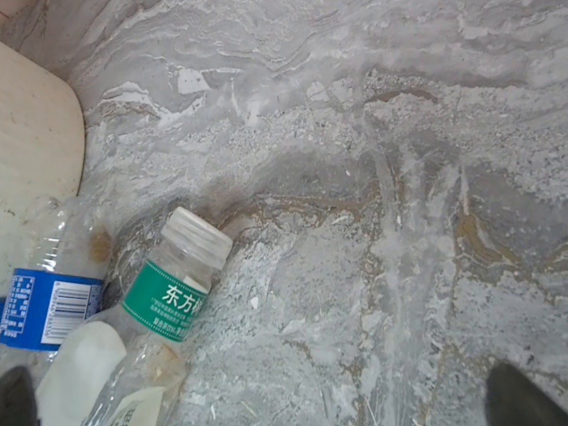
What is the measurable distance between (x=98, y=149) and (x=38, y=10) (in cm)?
23.7

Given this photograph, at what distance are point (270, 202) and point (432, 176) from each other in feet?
0.312

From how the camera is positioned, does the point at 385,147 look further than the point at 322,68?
No

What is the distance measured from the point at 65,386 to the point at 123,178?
0.152 meters

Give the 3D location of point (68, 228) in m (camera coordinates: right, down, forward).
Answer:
(-0.162, 0.010, 0.342)

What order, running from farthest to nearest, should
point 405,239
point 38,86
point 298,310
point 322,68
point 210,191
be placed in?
point 38,86 → point 210,191 → point 322,68 → point 298,310 → point 405,239

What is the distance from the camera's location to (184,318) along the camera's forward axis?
256 millimetres

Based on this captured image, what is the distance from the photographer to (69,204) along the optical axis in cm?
35.2

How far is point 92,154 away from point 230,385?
0.705 ft

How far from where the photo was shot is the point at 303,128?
0.278m

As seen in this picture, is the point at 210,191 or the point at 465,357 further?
the point at 210,191

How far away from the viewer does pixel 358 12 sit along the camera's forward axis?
0.896 ft

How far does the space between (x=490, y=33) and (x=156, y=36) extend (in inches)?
10.29

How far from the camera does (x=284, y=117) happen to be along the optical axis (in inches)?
11.27

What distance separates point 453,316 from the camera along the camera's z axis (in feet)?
0.719

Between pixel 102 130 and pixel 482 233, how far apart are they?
11.83 inches

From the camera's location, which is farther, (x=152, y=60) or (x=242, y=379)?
(x=152, y=60)

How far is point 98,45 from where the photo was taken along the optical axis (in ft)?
1.340

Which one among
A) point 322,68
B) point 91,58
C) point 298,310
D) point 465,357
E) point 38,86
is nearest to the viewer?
point 465,357

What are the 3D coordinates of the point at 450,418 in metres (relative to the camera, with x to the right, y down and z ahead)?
(0.069, 0.079, 0.214)

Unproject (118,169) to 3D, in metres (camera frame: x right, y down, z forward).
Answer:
(-0.132, -0.033, 0.355)

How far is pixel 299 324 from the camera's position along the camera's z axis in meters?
0.255

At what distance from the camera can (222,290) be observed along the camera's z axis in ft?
0.930
